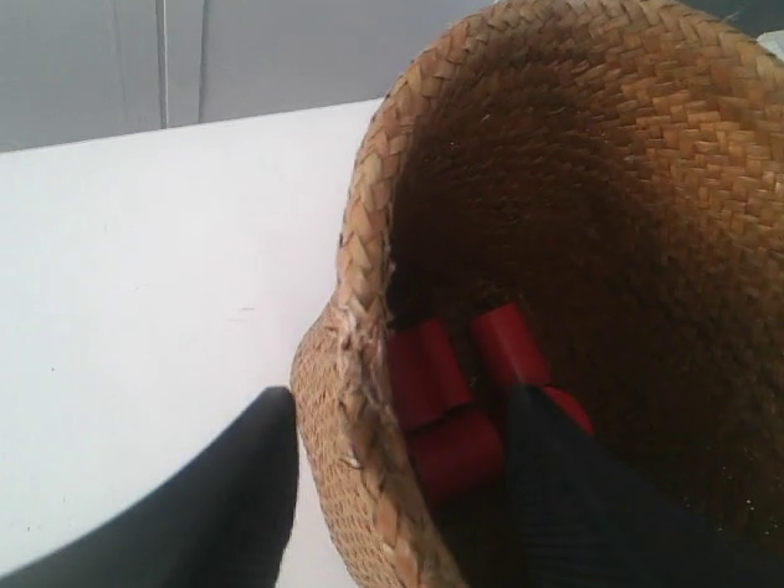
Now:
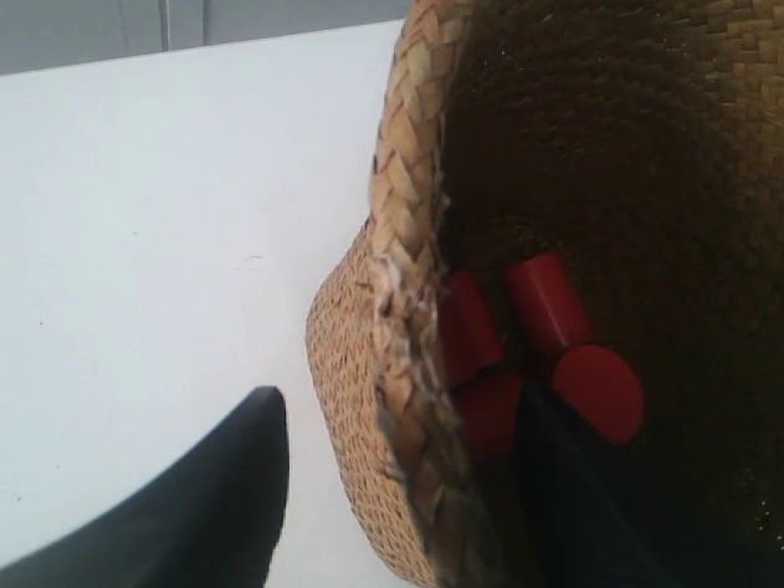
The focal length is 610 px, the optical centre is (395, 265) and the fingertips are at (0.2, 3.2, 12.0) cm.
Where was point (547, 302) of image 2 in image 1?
[508, 348]
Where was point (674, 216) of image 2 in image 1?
[613, 273]
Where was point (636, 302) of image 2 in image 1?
[587, 348]
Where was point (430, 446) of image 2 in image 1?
[377, 443]
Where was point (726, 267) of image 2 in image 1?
[659, 318]
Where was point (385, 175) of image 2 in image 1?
[347, 249]
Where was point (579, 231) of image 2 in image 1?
[535, 286]
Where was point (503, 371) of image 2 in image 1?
[472, 410]
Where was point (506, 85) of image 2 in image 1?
[458, 166]
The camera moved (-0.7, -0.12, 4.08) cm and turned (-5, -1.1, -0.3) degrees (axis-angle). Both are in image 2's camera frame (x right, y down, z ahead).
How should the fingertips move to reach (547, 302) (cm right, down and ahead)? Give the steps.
Match in image 1: (508, 348)
Lens distortion: small
With the camera's turn undone = (508, 348) rotated by (5, 1.1, 0.3) degrees = (519, 295)
Disparity in x = 519 − 547 = -28 px
Pixels from centre = 519 − 395 = 124 px
Depth = (focal length × move right − pixels from centre × move ahead) ÷ disparity = (610 × (-0.7) − 124 × 4.08) ÷ (-28) = (-427 − 505.92) ÷ (-28) = -932.92 ÷ (-28) = 33.3 cm
Right of the camera = (x − centre x) × depth ÷ focal length = (547 − 395) × 33.3 ÷ 610 = 8.3 cm
Down from the camera = (y − centre y) × depth ÷ focal length = (302 − 265) × 33.3 ÷ 610 = 2.0 cm
From the fingertips = (right, down, depth) − fingertips = (8.3, 2.0, 33.3) − (0.2, 3.2, 12.0) = (8.1, -1.2, 21.3) cm
Would closing now pinch that exact spot? no
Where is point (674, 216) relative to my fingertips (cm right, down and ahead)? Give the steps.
Match in image 1: (613, 273)
Lens distortion: small
With the camera's turn undone = (613, 273) rotated by (5, 1.1, 0.3) degrees = (627, 221)
Disparity in x = 627 − 674 = -47 px
Pixels from centre = 627 − 395 = 232 px
Depth = (focal length × move right − pixels from centre × move ahead) ÷ disparity = (610 × (-0.7) − 232 × 4.08) ÷ (-47) = (-427 − 946.56) ÷ (-47) = -1373.56 ÷ (-47) = 29.2 cm
Right of the camera = (x − centre x) × depth ÷ focal length = (674 − 395) × 29.2 ÷ 610 = 13.4 cm
Down from the camera = (y − centre y) × depth ÷ focal length = (216 − 265) × 29.2 ÷ 610 = -2.3 cm
From the fingertips = (right, down, depth) − fingertips = (13.4, -2.3, 29.2) − (0.2, 3.2, 12.0) = (13.2, -5.5, 17.2) cm
Would closing now pinch that exact spot? no
